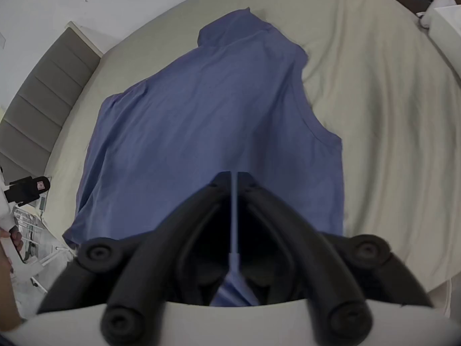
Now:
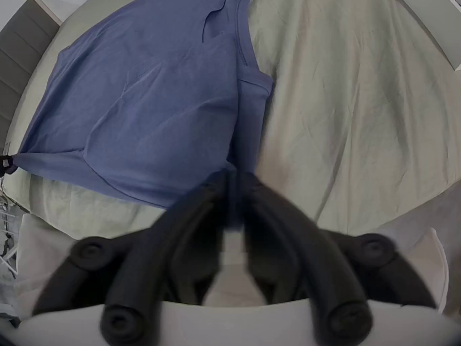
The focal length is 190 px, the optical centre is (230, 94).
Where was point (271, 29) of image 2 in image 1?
[362, 138]
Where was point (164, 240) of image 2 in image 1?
on the gripper
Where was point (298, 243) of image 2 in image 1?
on the gripper
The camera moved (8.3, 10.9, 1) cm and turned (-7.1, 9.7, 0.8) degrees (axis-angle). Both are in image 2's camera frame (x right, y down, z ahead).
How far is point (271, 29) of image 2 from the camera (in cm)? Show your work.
Same point in image 1: (362, 138)
Lens distortion: too large to triangulate
Depth ≈ 22.8 cm
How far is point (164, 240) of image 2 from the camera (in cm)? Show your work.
Same point in image 1: it moves with the camera, so can't triangulate
Depth ≈ 5.0 cm
